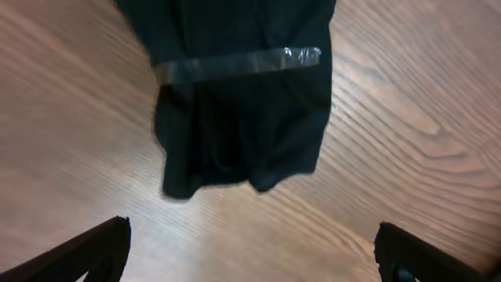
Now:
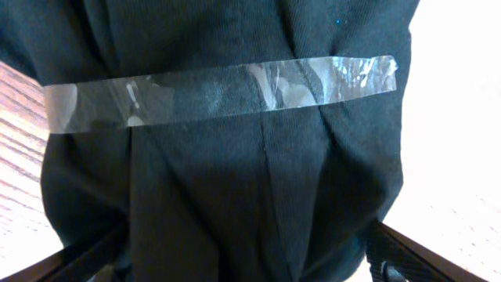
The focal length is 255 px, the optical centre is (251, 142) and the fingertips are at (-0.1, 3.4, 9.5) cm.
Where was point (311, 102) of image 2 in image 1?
[275, 69]
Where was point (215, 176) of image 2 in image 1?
[235, 103]
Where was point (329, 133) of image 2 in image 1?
[285, 83]
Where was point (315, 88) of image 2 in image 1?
[277, 63]
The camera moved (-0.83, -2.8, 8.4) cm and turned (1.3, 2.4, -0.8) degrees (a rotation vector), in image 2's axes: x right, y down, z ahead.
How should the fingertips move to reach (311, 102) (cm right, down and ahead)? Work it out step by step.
In image 1: (275, 69)
Lens distortion: small
Corrected for the turn = (275, 69) rotated by (-1.3, -2.4, 0.8) degrees = (265, 76)
Parallax in x = 265 - 311 = -46 px
Pixels from centre = 265 - 251 = 14 px
Depth = (focal length × move right - pixels from centre × move ahead) / parallax = (255 × (-0.83) - 14 × 8.4) / (-46) = (-211.65 - 117.6) / (-46) = -329.25 / (-46) = 7.2 cm
Right of the camera = (x - centre x) × depth / focal length = (311 - 251) × 7.2 / 255 = 1.7 cm
Down from the camera = (y - centre y) × depth / focal length = (102 - 142) × 7.2 / 255 = -1.1 cm
From the fingertips = (right, down, depth) - fingertips = (1.7, -1.1, 7.2) - (-0.1, 3.4, 9.5) = (1.8, -4.5, -2.3) cm
Would closing now pinch that exact spot? no
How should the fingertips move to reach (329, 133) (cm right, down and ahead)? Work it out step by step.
In image 1: (285, 83)
Lens distortion: small
Corrected for the turn = (285, 83) rotated by (-1.3, -2.4, 0.8) degrees = (275, 90)
Parallax in x = 275 - 329 = -54 px
Pixels from centre = 275 - 251 = 24 px
Depth = (focal length × move right - pixels from centre × move ahead) / parallax = (255 × (-0.83) - 24 × 8.4) / (-54) = (-211.65 - 201.6) / (-54) = -413.25 / (-54) = 7.7 cm
Right of the camera = (x - centre x) × depth / focal length = (329 - 251) × 7.7 / 255 = 2.4 cm
Down from the camera = (y - centre y) × depth / focal length = (133 - 142) × 7.7 / 255 = -0.3 cm
From the fingertips = (right, down, depth) - fingertips = (2.4, -0.3, 7.7) - (-0.1, 3.4, 9.5) = (2.5, -3.7, -1.8) cm
Would closing now pinch that exact spot? no
